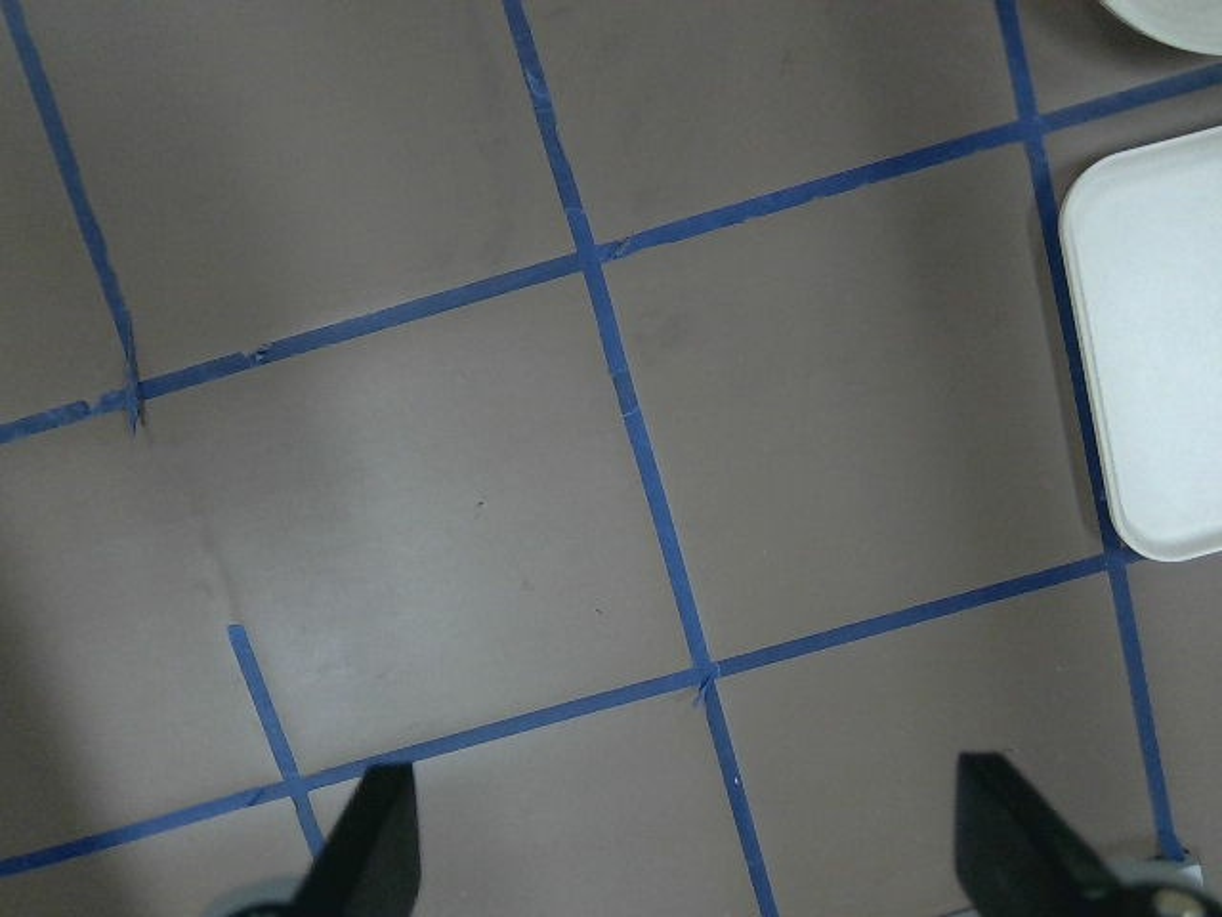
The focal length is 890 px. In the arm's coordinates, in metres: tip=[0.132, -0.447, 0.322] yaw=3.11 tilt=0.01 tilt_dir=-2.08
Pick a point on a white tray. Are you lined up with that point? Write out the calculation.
White tray: at (1142, 211)
Going straight down, the gripper lands at: (635, 502)
Error right in the image ≈ 0.268 m
Error up in the image ≈ 0.150 m
Image right, in the arm's axes = (cos(yaw), sin(yaw)) = (cos(3.11), sin(3.11)) = (-1.000, 0.032)
Image up, in the arm's axes = (-sin(yaw), cos(yaw)) = (-0.032, -1.000)
Move = error right × image right + error up × image up = 0.268 × (-1.000, 0.032) + 0.150 × (-0.032, -1.000) = (-0.273, -0.141) m
Target = tip + move = (0.132, -0.447) + (-0.273, -0.141) = (-0.141, -0.588) m
Distance to move = √((-0.273)² + (-0.141)²) = 0.307 m
Lined up (within 0.02 m)? 0.307 ≥ 0.02, so no
